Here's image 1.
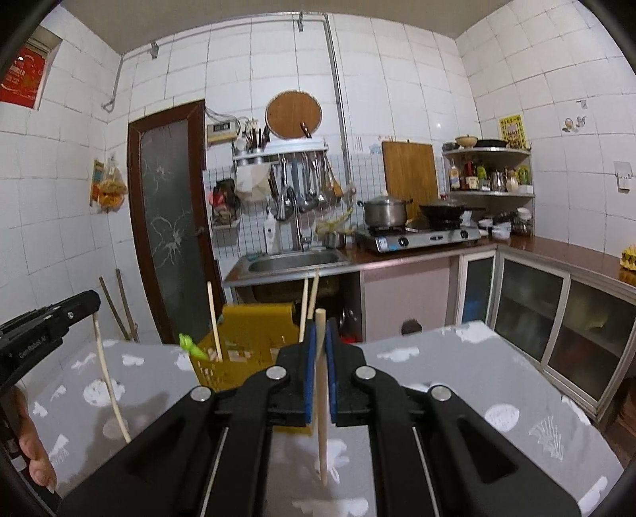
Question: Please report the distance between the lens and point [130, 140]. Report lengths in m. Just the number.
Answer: 1.23

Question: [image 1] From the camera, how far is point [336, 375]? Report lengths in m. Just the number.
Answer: 0.07

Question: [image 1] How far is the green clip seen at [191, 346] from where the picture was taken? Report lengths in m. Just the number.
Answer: 0.26

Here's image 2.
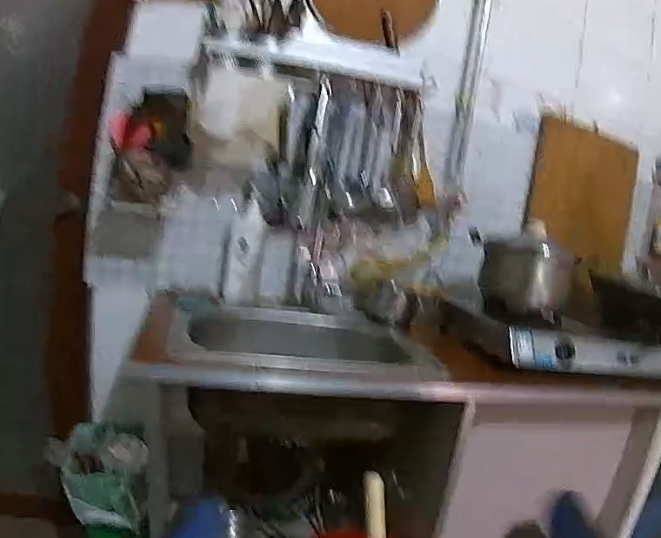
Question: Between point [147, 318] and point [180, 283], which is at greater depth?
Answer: point [180, 283]

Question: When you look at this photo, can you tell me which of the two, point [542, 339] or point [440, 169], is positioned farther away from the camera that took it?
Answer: point [440, 169]

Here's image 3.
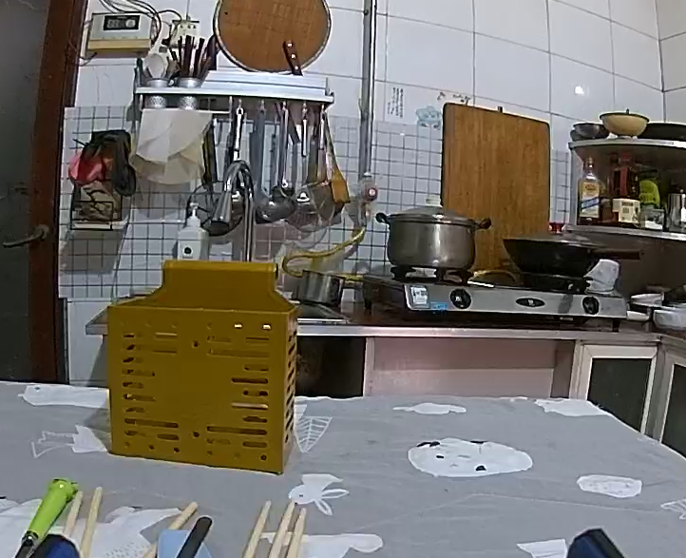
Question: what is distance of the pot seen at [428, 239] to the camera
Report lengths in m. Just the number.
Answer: 1.53

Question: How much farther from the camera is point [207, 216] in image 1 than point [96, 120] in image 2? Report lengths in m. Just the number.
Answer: 0.21

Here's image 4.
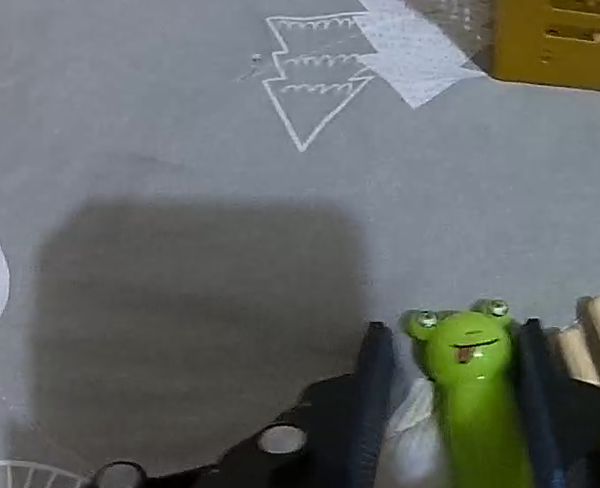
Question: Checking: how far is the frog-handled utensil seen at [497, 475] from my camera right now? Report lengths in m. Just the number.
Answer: 0.10

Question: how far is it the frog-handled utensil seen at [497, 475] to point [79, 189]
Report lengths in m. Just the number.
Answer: 0.14

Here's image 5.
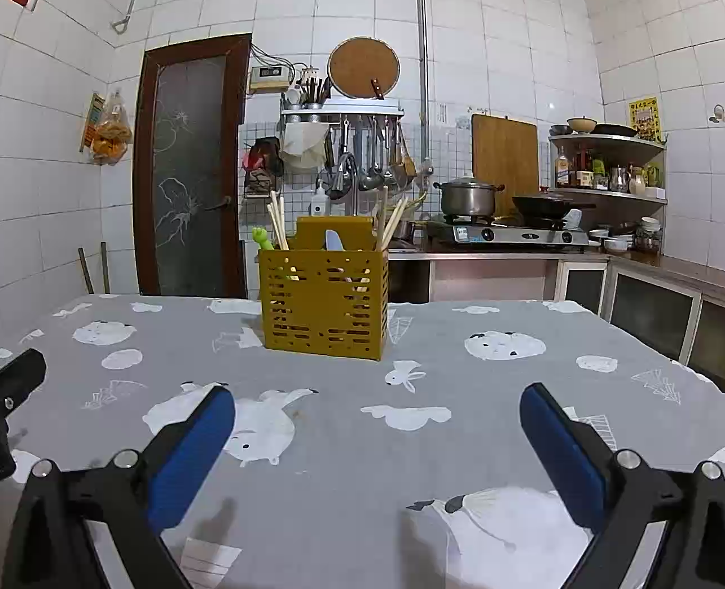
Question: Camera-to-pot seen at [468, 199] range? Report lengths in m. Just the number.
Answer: 1.36

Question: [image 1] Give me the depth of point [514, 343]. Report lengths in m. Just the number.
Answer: 1.10

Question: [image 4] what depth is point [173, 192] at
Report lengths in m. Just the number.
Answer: 0.16

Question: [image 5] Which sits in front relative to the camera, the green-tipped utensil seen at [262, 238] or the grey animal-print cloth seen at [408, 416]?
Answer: grey animal-print cloth

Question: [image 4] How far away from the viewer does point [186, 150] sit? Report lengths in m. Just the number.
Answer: 0.16

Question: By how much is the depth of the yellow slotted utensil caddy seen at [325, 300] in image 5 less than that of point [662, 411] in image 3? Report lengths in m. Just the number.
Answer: 1.08

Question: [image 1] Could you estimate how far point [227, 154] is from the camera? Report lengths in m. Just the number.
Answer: 1.39

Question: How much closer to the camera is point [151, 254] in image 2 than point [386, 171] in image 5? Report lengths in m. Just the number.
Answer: 0.26

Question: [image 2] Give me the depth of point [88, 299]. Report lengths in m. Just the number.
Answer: 1.32

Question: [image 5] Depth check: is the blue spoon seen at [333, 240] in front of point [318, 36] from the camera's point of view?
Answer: yes

